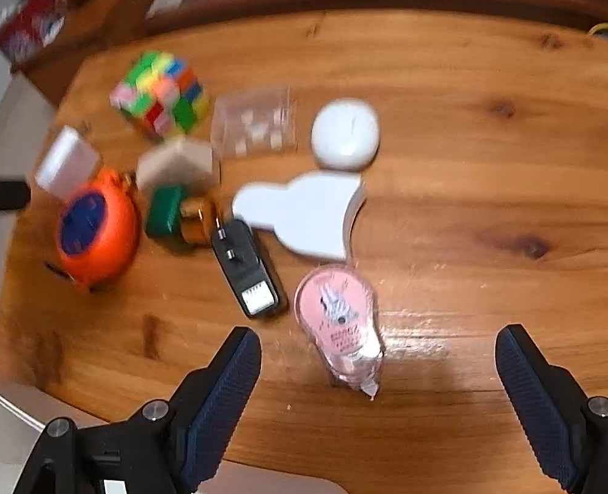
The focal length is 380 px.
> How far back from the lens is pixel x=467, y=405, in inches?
Estimated at 7.4 in.
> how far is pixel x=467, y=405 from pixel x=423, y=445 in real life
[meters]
They're about 0.035 m apart.
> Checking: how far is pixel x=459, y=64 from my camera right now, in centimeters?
Looks like 26.5 cm.
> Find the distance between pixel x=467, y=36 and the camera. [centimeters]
Roughly 27.4 cm.
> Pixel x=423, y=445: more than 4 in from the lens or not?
Yes.
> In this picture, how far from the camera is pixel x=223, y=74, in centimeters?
31.4 cm from the camera.
